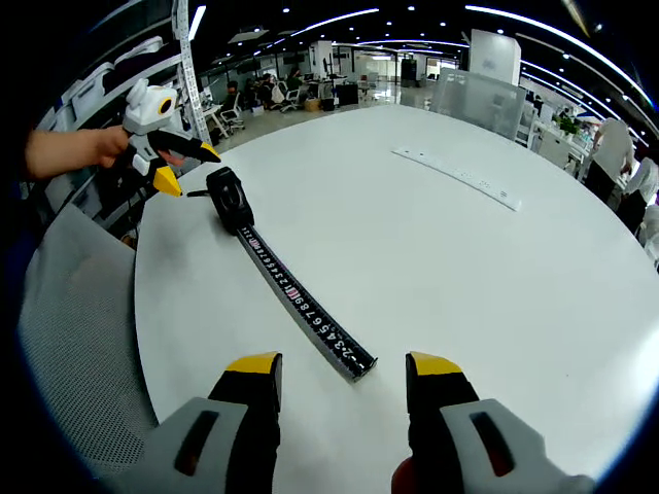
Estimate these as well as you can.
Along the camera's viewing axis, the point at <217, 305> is 21.7 centimetres out.
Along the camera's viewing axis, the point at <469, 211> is 29.2 centimetres out.
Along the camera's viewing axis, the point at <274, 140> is 58.0 centimetres out.
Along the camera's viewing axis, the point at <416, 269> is 23.0 centimetres out.
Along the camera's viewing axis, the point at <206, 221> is 33.2 centimetres out.
